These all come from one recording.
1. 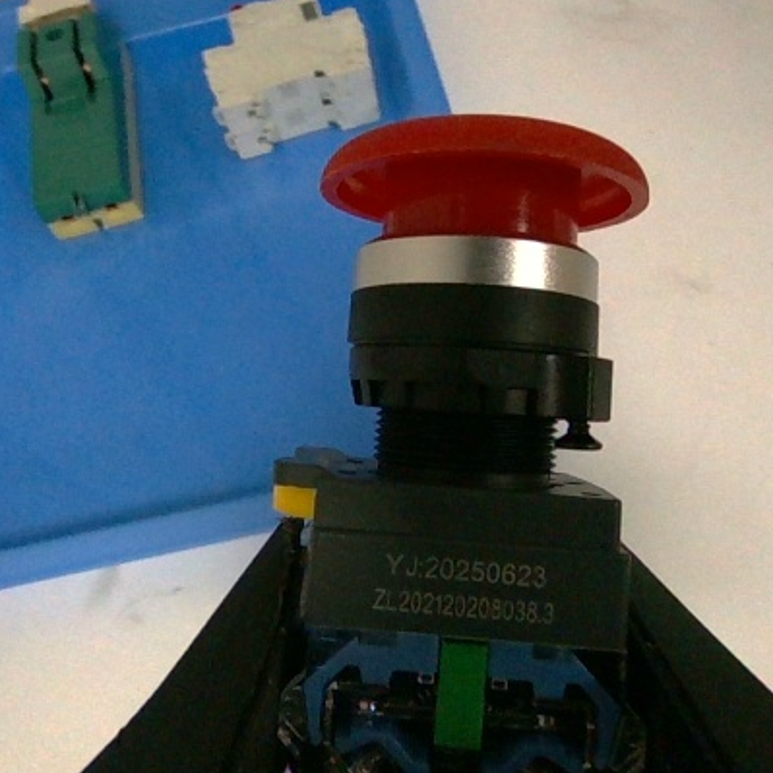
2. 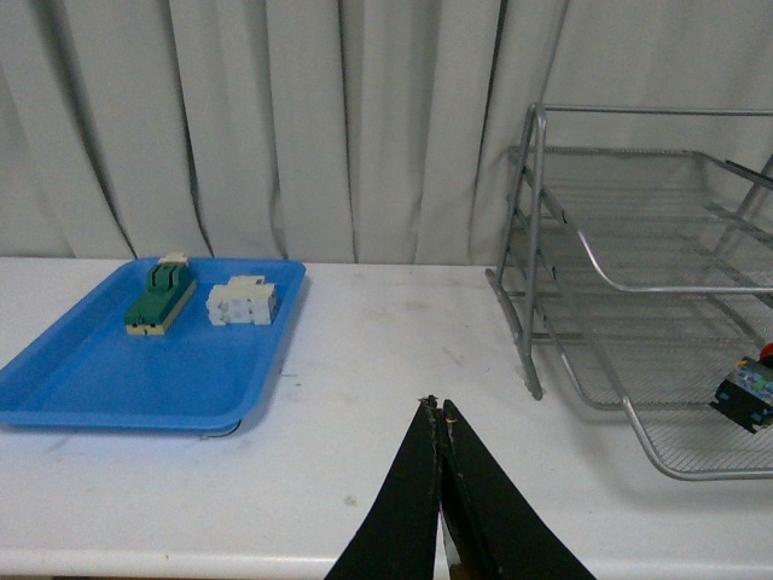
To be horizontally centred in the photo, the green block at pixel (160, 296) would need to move right.
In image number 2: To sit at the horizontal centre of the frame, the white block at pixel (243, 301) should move right.
